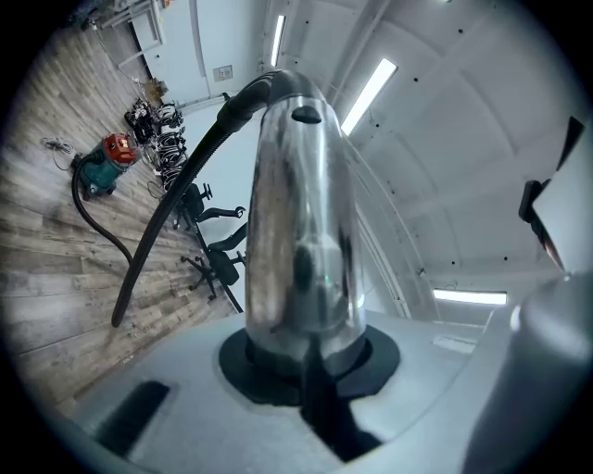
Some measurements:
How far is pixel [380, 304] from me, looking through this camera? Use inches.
112.9 in
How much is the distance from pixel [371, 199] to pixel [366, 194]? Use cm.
22.3 cm
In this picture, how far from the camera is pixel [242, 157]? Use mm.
2609 mm
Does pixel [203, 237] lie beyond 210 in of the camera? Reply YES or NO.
NO
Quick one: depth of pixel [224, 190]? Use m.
2.411 m
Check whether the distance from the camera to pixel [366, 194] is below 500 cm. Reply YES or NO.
YES
